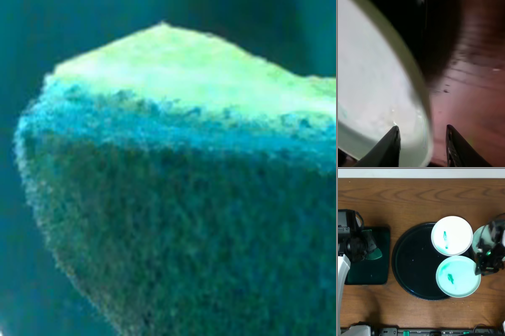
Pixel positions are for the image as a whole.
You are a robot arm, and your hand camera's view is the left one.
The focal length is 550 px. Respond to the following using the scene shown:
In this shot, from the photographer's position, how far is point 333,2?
0.849 ft

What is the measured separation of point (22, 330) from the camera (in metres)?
0.256

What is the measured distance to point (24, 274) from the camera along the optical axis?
25.5cm

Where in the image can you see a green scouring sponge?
(286, 251)

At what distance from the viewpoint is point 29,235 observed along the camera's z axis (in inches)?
10.04

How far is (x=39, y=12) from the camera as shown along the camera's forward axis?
0.828ft

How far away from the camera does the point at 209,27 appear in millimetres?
257

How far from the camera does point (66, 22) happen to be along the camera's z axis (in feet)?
0.831

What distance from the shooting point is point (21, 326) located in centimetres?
25.5
